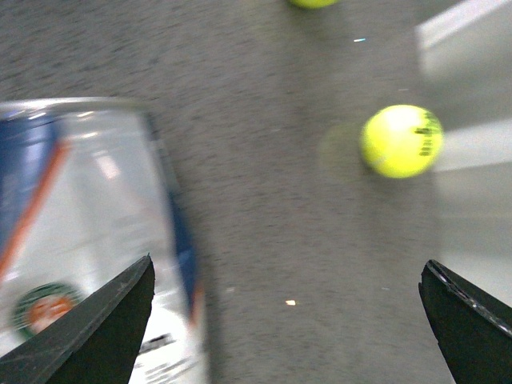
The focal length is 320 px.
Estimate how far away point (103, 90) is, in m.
0.208
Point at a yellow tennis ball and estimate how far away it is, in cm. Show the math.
Pixel: (402, 138)
Endpoints: (401, 105), (401, 178)
Apparent size = 178 − 105 = 73 px
Actual size ≈ 6.7 cm
Distance from the camera = focal length × actual size / apparent size = 320 × 6.7 / 73 = 29.4 cm
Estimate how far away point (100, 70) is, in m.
0.208
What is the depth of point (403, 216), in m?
0.355
